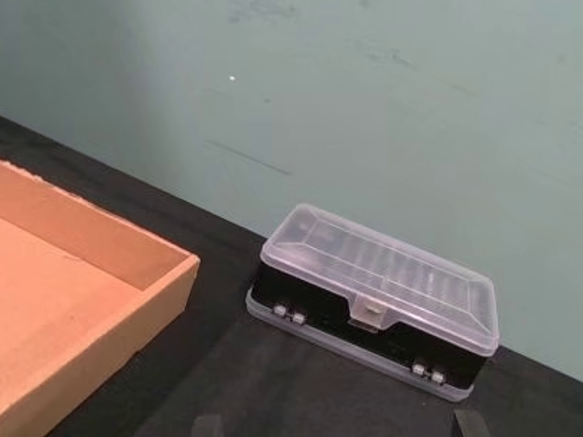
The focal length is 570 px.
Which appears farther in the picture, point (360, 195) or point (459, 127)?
point (360, 195)

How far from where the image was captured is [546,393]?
39.4cm

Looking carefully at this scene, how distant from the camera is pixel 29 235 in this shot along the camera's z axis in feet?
1.193

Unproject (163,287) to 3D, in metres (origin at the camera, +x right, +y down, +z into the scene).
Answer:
(-0.066, 0.036, 0.295)

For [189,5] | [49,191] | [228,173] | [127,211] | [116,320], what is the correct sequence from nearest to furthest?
[116,320] → [49,191] → [127,211] → [189,5] → [228,173]

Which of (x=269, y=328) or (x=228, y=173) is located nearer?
(x=269, y=328)

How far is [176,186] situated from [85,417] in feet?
1.820

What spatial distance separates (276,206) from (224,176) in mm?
81

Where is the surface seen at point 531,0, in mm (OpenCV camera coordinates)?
(241, -219, 571)

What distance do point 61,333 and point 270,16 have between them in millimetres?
485

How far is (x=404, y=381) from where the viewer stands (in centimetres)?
35.7

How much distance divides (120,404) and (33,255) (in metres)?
0.126

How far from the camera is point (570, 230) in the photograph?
62.6cm

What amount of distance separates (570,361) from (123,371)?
1.900 ft

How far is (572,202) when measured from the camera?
617mm

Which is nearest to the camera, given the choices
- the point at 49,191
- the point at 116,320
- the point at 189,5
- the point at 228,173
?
the point at 116,320

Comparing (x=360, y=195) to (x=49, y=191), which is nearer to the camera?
(x=49, y=191)

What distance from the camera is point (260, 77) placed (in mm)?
697

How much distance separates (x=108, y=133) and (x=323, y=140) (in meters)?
0.316

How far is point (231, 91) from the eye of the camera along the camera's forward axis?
717mm

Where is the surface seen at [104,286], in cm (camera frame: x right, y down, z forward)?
(-11.3, 4.1, 34.4)

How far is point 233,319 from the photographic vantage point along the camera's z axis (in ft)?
1.172

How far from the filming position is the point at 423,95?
25.09 inches
